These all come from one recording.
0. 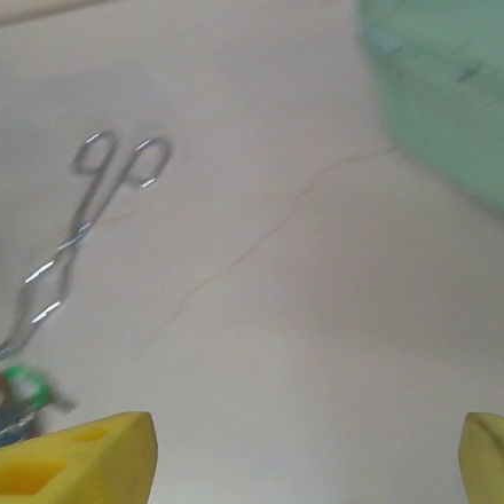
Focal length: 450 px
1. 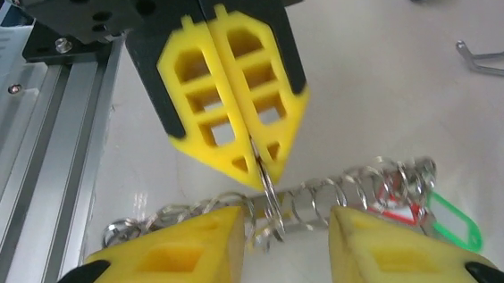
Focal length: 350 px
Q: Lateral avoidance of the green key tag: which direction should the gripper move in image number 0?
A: right
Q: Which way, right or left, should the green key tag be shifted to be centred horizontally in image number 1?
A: left
